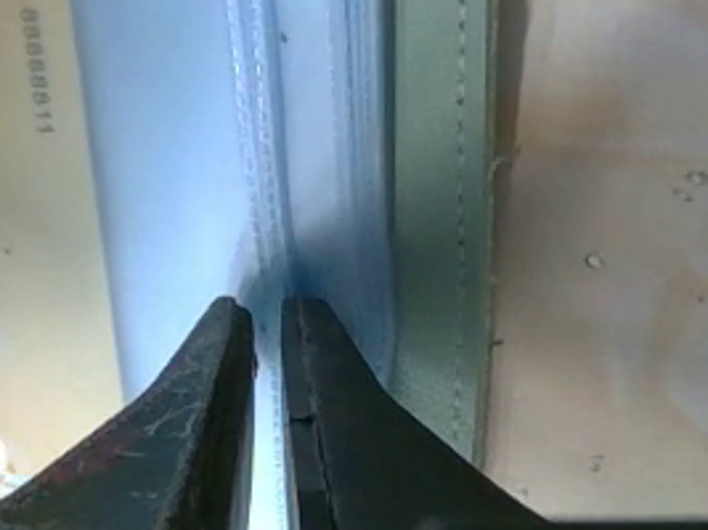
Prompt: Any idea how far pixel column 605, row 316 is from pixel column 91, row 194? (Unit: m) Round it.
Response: Roughly 0.07 m.

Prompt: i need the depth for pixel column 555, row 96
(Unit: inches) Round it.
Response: Somewhere near 5 in.

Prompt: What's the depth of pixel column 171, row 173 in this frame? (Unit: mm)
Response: It's 148 mm away.

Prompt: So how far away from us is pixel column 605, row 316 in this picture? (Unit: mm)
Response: Looks like 138 mm.

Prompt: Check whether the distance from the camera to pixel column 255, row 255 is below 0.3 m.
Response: Yes.

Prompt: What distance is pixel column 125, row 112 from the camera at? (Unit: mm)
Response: Approximately 148 mm.

